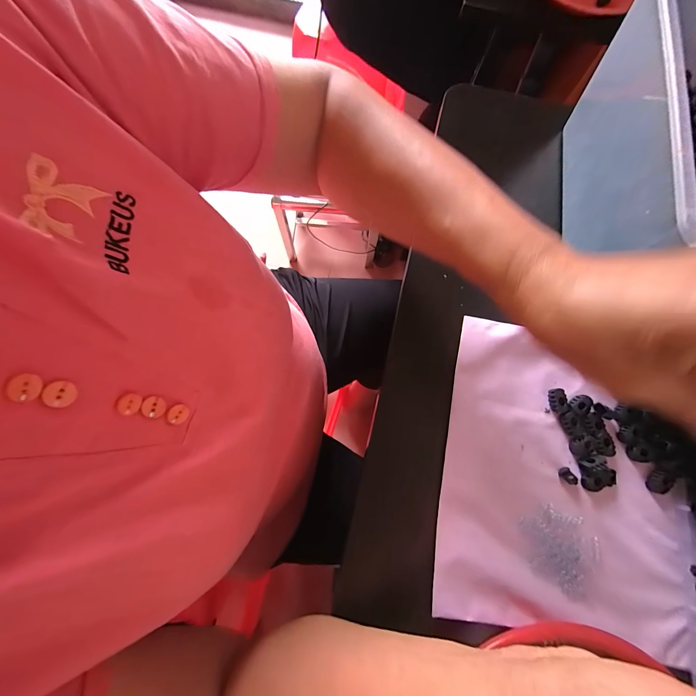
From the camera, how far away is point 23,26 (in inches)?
4.66

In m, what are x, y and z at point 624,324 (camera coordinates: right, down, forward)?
(0.124, -0.011, 0.137)

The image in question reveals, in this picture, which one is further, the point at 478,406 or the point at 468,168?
the point at 478,406

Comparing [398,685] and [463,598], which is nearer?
[398,685]

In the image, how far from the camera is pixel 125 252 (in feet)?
0.51

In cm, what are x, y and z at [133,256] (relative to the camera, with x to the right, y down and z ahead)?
(-11.2, -4.8, 16.0)

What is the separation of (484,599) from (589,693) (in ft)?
0.41

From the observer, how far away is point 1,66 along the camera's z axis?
115 mm

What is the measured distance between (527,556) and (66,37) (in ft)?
1.42

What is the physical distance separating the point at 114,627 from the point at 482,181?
13.22 inches

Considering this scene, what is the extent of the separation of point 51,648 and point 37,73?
0.805 ft

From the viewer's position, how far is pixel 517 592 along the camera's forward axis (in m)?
0.25

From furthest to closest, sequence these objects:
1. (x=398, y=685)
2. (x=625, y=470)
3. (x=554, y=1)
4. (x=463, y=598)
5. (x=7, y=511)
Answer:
(x=554, y=1) → (x=625, y=470) → (x=463, y=598) → (x=398, y=685) → (x=7, y=511)

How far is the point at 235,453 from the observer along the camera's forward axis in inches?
7.98

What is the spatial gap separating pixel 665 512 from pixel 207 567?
38.3 centimetres

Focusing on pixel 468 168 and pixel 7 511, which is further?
pixel 468 168

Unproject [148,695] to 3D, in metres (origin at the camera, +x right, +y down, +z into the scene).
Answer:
(-0.125, 0.218, 0.191)

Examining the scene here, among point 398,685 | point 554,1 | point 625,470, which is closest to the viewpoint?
point 398,685

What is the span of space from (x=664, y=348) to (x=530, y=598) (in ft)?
0.79

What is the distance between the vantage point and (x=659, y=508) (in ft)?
0.90

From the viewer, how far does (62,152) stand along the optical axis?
0.13 m

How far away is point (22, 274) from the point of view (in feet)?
0.40

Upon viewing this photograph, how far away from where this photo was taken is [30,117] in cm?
12.4
